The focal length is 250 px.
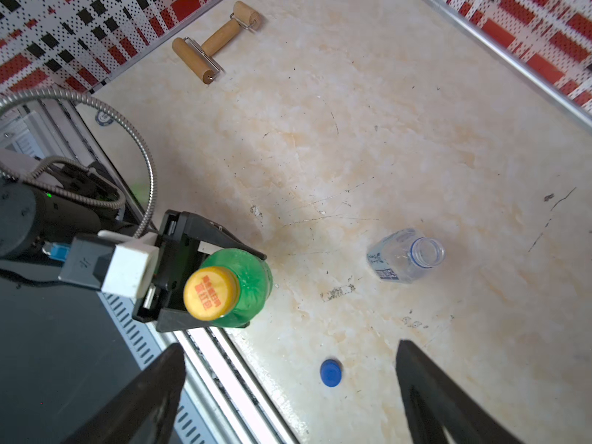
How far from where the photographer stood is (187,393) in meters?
0.386

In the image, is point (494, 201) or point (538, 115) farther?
point (538, 115)

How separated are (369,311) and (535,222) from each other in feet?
1.043

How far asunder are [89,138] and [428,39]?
71.2cm

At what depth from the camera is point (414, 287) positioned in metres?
0.411

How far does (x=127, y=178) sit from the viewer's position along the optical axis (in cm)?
46.3

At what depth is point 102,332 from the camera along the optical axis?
0.408 meters

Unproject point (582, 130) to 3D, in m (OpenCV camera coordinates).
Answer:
(0.527, -0.156, 0.463)

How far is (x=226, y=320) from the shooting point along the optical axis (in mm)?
196

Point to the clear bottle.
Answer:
(406,255)

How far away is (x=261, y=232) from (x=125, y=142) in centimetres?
32.2

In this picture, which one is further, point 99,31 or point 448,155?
point 99,31

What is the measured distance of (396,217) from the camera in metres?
0.436

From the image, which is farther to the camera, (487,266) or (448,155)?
(448,155)

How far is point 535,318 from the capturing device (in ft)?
1.300

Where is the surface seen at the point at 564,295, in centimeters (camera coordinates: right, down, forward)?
(42.5, 10.9, 40.2)

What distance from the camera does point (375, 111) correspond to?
1.580 feet

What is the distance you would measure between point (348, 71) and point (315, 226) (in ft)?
1.005
